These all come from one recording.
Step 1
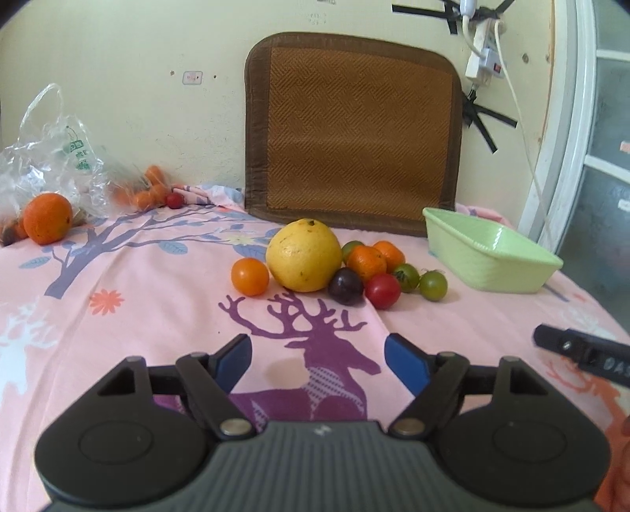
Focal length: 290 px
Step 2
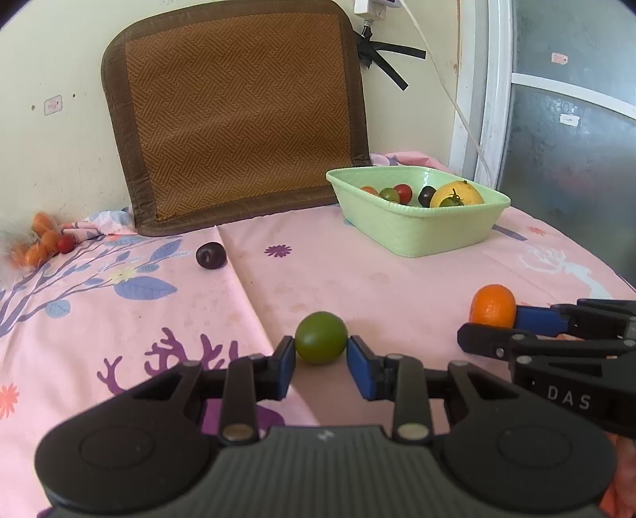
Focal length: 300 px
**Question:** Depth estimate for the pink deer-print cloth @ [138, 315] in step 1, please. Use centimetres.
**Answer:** approximately 18.3 cm

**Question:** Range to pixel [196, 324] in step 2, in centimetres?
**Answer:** approximately 19.1 cm

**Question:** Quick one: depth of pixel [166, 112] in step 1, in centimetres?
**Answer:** approximately 39.5 cm

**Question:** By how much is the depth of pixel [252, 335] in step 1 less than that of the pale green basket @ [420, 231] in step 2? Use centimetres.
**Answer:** 5.3 cm

